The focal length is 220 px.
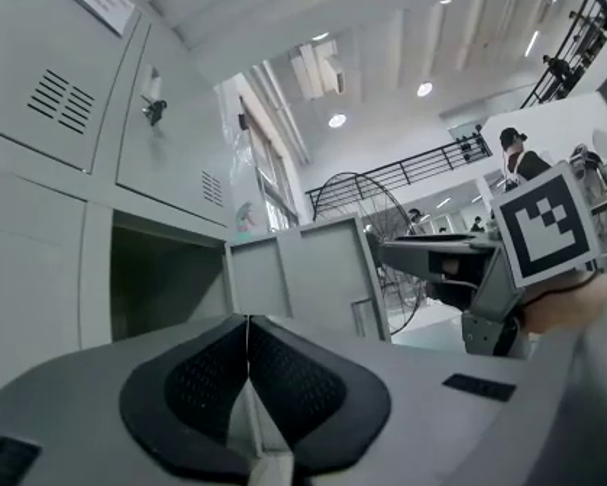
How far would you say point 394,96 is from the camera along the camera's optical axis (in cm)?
488.4

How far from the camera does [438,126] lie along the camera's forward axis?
14.956 feet

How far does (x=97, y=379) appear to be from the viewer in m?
0.041

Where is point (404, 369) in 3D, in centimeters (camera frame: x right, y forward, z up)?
(3.3, 6.6, -4.0)

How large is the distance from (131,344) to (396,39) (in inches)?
218.44

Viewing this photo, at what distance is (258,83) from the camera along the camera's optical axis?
3.530 m

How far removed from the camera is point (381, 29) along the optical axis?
3.058 meters

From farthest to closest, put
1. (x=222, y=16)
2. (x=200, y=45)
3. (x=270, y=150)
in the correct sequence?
1. (x=270, y=150)
2. (x=200, y=45)
3. (x=222, y=16)

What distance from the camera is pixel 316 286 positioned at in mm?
386

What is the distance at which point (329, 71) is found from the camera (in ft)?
12.739

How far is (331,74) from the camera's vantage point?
396.8 cm

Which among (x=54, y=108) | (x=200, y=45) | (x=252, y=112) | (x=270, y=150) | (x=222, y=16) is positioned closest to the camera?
(x=54, y=108)

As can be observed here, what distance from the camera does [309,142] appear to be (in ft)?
17.951

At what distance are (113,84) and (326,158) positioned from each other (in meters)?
5.600

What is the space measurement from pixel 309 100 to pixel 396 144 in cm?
228.9

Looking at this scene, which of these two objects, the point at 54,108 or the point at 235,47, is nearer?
the point at 54,108

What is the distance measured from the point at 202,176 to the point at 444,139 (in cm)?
586.0

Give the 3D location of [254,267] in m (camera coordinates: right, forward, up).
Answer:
(-0.091, 0.407, -0.048)

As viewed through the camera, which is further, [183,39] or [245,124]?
[245,124]

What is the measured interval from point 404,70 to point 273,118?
10.954ft

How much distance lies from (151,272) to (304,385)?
0.545 meters

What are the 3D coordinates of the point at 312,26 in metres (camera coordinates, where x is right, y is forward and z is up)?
(0.153, 1.125, 1.493)

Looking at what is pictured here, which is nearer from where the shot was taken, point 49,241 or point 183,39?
point 49,241
